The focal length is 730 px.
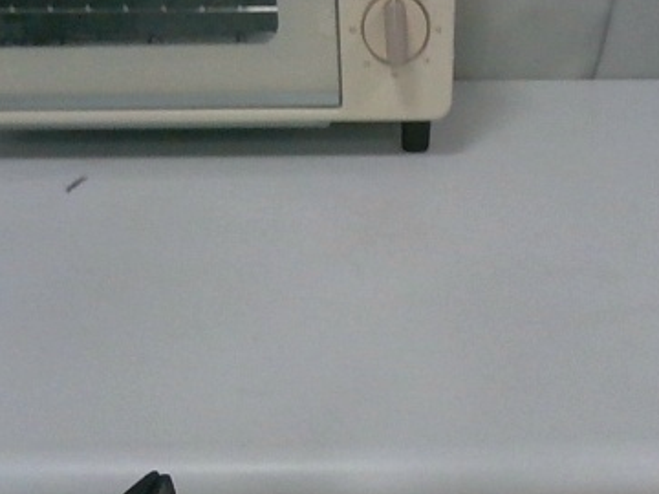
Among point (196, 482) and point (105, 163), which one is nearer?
point (196, 482)

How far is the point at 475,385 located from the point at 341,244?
0.408ft

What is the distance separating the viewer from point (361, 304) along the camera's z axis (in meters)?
0.32

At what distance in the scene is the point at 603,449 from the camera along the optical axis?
9.03 inches

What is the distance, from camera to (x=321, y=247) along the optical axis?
1.185ft

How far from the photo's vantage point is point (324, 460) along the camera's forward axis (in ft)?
0.76

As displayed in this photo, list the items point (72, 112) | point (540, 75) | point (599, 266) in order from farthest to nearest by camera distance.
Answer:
point (540, 75) → point (72, 112) → point (599, 266)

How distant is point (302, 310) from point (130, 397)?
3.23 inches

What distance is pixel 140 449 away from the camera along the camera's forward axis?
24.1 centimetres

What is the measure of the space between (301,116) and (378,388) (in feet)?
0.73

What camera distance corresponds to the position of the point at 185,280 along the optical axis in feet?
1.10

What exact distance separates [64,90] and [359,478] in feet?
1.05

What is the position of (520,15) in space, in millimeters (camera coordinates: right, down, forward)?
(148, -177, 569)

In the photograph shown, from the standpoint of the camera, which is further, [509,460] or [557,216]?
[557,216]

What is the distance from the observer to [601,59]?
1.984 ft

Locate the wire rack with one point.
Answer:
[66,11]

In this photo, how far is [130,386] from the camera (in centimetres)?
27.0

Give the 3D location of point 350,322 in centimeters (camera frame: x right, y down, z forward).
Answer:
(0.9, 3.2, 30.3)
